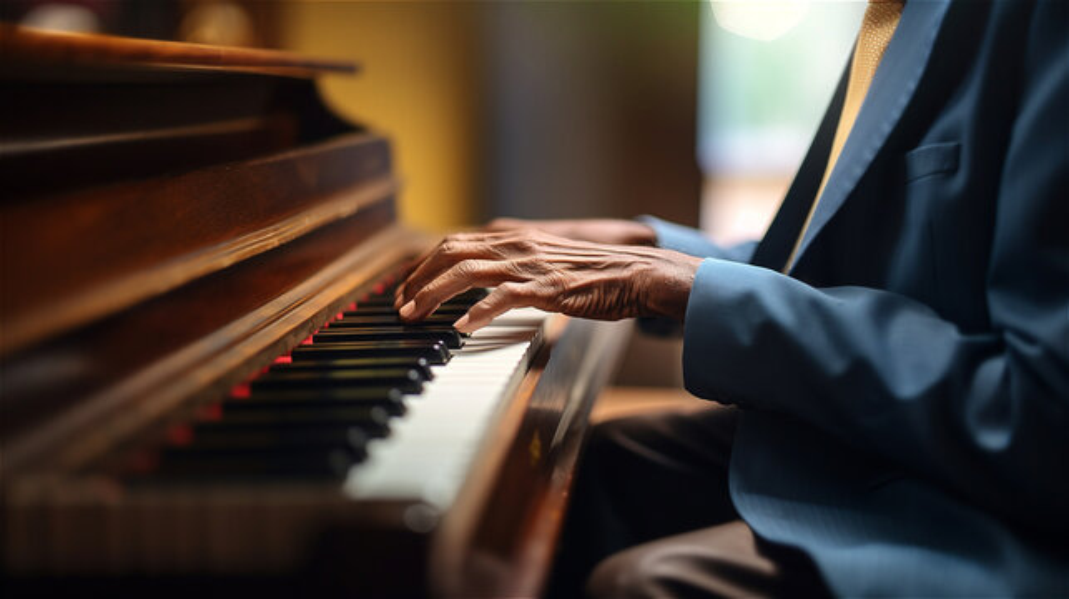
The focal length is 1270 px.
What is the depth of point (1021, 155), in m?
0.605
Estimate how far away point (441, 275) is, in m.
0.713
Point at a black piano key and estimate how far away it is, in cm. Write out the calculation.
Pixel: (253, 465)
Opposite edges: (148, 475), (364, 456)
Apparent span = √((364 - 148)² + (475 - 456)²) = 217 px
True span ≈ 9.0 cm
Distance = focal length · true span / apparent span = 1270 · 9.0 / 217 = 52.7 cm
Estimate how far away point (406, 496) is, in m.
0.503
